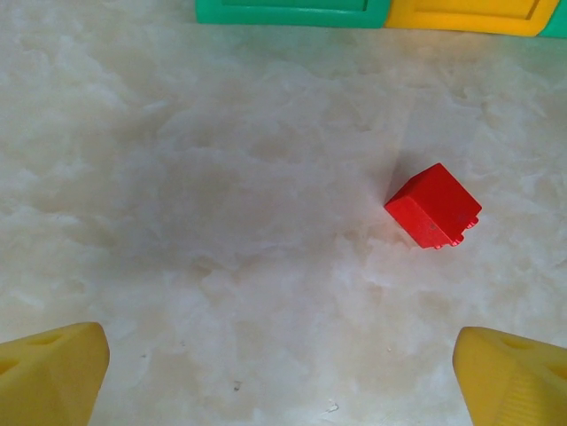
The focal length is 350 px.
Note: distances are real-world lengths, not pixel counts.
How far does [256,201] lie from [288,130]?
0.054 metres

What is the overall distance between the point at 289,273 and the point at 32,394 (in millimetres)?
155

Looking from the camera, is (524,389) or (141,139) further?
(141,139)

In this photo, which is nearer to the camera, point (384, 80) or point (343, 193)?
point (343, 193)

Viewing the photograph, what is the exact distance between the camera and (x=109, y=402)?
0.594 ft

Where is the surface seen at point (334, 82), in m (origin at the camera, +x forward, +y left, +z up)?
(0.245, -0.040, 0.093)

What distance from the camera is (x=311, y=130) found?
0.234 meters

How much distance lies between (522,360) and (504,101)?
0.860 feet

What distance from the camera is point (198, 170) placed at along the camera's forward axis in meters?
0.215

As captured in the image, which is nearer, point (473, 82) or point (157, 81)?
point (157, 81)

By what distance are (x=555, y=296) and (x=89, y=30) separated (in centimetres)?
36.1

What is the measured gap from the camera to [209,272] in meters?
0.204

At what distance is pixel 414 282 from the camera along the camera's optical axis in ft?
0.737

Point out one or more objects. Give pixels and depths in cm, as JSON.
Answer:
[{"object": "red brick", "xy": [433, 206], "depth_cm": 20.2}]

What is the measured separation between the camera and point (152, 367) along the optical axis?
188 mm

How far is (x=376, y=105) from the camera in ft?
0.811

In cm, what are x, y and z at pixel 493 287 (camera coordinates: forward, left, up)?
(23.4, -14.6, -4.9)

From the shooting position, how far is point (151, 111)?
8.57 inches
